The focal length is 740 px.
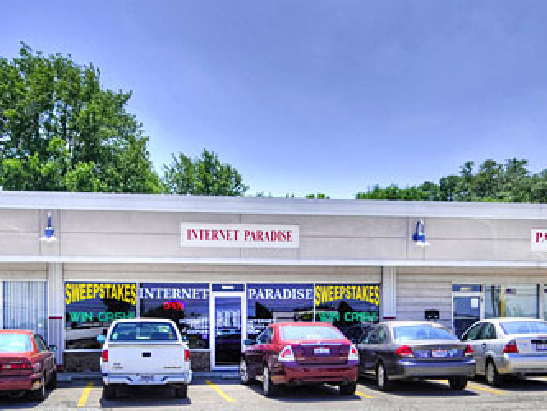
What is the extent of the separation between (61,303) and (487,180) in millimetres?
63115

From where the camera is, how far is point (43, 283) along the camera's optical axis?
59.9 ft

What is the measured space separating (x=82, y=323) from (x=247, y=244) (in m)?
4.51

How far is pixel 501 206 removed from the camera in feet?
62.9

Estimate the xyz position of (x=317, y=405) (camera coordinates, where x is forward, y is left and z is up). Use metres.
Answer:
(12.23, -0.73, -3.29)

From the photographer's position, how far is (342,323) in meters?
19.4

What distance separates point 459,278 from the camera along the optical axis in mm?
20144

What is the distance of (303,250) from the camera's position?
18.3 metres

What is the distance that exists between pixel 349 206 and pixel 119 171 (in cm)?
2617

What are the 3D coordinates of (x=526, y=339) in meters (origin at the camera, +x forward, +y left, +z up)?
(14.46, -4.93, -2.61)

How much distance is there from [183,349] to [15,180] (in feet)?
89.4

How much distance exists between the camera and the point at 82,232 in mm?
17389

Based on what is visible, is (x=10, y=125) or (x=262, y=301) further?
(x=10, y=125)

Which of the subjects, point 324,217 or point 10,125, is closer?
point 324,217

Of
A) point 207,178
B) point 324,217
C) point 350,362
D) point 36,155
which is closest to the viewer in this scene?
point 350,362

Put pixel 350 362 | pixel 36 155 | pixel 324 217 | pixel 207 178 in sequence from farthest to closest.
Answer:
pixel 207 178
pixel 36 155
pixel 324 217
pixel 350 362

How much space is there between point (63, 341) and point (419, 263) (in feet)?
29.6

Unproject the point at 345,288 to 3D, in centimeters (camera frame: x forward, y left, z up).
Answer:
(1950, -190, -219)

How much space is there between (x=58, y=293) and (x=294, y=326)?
22.3 feet

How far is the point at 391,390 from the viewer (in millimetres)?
14343

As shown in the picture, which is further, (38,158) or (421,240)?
(38,158)

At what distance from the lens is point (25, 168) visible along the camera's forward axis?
125ft

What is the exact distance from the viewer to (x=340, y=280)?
63.9ft
